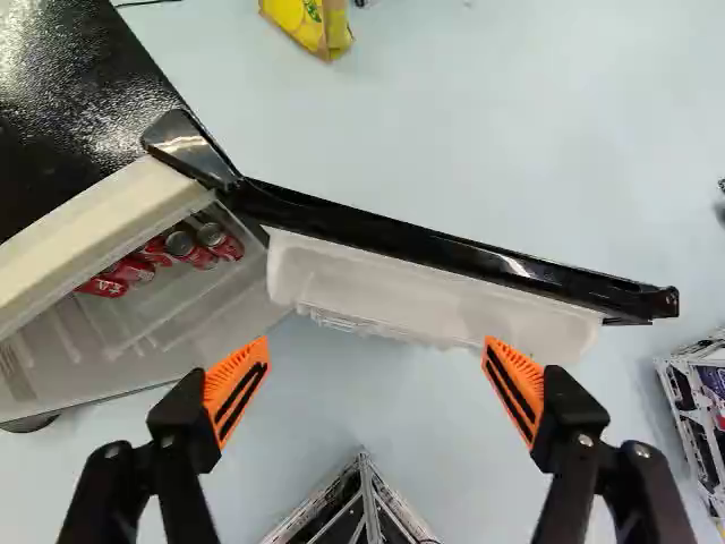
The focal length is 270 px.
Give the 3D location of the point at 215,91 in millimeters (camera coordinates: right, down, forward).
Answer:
(-695, -847, 1182)

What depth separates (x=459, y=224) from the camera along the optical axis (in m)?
1.161

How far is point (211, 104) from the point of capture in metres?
1.166

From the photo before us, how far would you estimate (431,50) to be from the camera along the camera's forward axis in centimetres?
133.4

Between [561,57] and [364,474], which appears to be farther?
[561,57]

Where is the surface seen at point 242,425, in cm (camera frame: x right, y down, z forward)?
(-44.5, 48.8, 92.2)

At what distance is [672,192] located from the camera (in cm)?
130.0

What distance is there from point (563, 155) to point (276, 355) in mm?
1561

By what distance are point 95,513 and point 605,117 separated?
2031 millimetres

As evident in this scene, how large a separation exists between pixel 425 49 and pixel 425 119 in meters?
0.414

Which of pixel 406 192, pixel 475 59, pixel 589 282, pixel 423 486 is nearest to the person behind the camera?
pixel 589 282

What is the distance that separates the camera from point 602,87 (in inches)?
55.12

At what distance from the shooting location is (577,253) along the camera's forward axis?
1190mm

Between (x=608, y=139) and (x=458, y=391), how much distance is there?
4.763 ft

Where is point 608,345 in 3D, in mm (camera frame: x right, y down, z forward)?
(986, 260, 1120)

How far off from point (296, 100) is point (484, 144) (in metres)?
0.879

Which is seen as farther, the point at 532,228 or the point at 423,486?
the point at 532,228

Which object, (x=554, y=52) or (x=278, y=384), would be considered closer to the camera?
(x=278, y=384)

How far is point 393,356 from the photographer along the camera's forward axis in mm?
1017

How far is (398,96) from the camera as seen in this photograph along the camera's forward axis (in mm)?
1260

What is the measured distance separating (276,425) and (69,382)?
615 mm

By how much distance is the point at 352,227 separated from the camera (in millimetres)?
266

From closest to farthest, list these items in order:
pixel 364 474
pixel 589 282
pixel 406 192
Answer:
1. pixel 589 282
2. pixel 364 474
3. pixel 406 192
